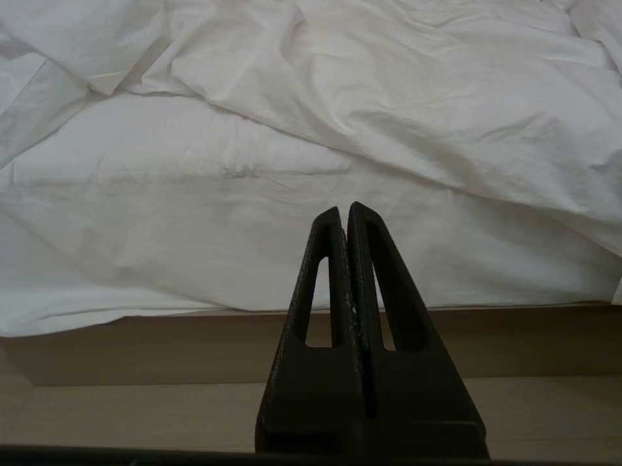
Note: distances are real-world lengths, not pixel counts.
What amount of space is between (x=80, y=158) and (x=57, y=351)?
458 millimetres

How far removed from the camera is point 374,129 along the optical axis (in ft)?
1.566

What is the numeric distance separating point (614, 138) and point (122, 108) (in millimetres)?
567

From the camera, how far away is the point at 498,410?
797 mm

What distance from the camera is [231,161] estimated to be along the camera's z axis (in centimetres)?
50.1

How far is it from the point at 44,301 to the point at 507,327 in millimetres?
732

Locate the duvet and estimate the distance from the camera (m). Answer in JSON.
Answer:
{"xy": [442, 116], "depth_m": 0.461}

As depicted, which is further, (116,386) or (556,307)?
(116,386)

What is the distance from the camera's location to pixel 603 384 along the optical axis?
82.7 centimetres

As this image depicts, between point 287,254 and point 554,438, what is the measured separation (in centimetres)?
61.9

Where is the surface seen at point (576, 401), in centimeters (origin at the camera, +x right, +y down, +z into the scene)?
(50.9, 32.4, 80.5)

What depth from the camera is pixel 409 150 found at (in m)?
0.475

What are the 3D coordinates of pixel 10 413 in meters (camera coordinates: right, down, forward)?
(-0.594, 0.358, 0.819)

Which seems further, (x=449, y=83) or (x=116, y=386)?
(x=116, y=386)

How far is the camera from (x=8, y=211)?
529mm

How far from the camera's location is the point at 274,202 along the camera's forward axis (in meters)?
0.521

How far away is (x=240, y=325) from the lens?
28.06 inches

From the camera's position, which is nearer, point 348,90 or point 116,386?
point 348,90
